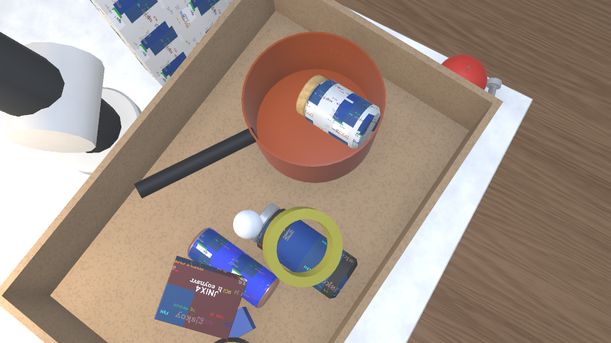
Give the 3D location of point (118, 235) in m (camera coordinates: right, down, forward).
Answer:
(-0.289, 0.100, 0.780)

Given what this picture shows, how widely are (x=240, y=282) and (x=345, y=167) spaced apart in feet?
0.717

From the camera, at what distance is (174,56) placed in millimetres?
792

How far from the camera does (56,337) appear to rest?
2.118 ft

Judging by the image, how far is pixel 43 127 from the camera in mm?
615

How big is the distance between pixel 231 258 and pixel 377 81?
0.327 m

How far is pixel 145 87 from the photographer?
2.759 feet

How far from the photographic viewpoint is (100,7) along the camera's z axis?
0.605 metres

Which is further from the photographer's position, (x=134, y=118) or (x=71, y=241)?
(x=134, y=118)

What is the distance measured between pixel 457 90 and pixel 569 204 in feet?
3.512

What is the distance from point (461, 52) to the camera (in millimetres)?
1705

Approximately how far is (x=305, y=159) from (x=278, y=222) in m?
0.176

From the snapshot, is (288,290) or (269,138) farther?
(269,138)

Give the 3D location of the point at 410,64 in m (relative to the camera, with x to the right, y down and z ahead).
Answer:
(0.152, -0.156, 0.732)

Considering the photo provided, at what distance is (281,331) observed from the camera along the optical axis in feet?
2.417

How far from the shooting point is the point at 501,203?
5.182 feet

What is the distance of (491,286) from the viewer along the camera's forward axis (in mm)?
1521

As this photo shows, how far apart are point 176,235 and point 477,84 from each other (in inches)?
20.06

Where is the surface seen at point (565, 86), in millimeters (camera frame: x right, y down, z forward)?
(856, -279, 1661)

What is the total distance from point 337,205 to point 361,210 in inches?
1.47

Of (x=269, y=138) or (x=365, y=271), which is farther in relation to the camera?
(x=269, y=138)
